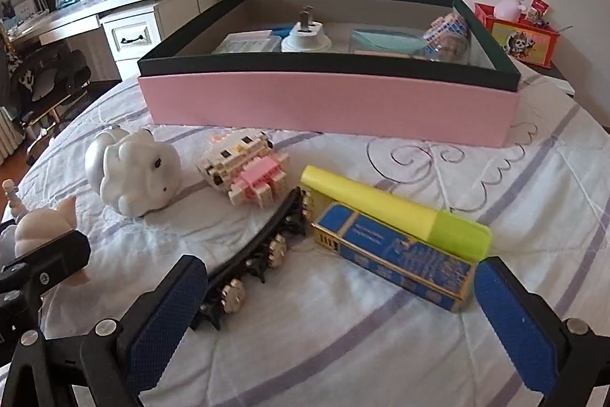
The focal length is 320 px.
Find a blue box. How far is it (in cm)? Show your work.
Location: (397, 257)
Edges: (382, 277), (403, 233)
Size in pixels = sqrt((403 - 382)^2 + (277 - 233)^2) = 49 px
True size: about 2.2 cm
Depth = focal length * true size / size in pixels = 320 * 2.2 / 49 = 14.4 cm
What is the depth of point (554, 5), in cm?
104.5
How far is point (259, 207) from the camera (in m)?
0.175
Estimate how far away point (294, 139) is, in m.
0.219
